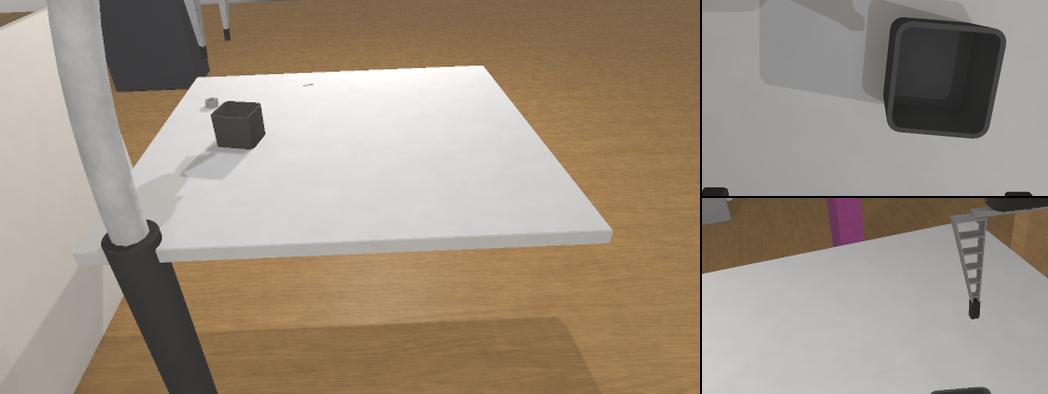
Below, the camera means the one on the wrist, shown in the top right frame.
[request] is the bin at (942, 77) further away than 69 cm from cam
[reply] no
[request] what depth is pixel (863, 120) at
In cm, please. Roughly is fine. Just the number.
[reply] 37
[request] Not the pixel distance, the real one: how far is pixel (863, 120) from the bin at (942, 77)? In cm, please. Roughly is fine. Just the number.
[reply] 9
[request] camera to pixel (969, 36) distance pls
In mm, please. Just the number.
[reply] 342
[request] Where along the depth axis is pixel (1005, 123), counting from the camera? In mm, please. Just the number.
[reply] 370
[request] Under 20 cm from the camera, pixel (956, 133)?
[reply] no
